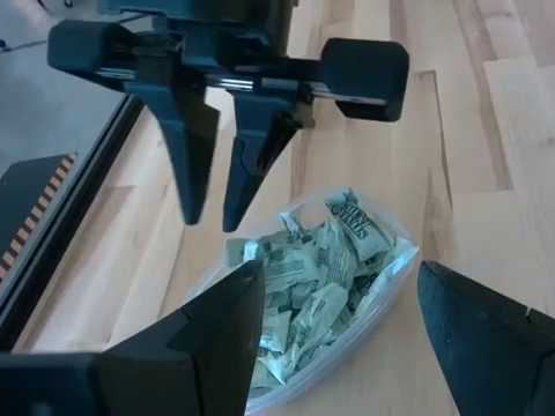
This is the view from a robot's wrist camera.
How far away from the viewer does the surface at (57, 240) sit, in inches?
14.9in
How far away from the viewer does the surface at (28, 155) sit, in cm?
230.1cm
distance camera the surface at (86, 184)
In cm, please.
41.5cm
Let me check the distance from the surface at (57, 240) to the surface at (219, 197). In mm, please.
167mm
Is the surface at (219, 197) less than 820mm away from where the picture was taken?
yes
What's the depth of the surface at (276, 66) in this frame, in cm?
18.6cm
